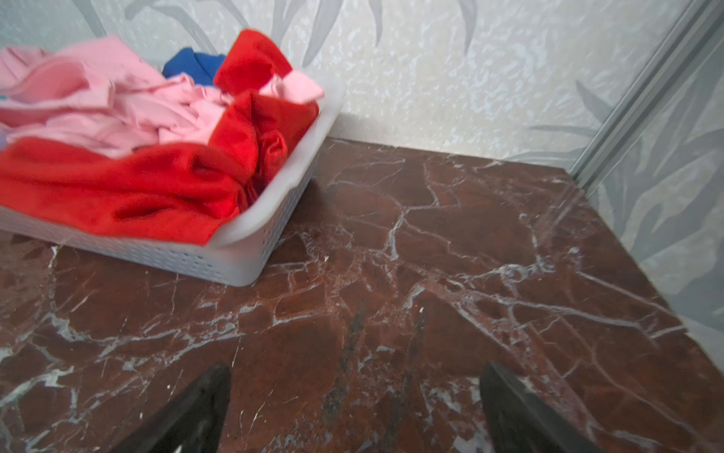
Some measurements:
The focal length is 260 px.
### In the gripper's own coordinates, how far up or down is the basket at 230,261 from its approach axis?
Go 0.022 m down.

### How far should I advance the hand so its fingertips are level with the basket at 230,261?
The basket at 230,261: 0.102 m.

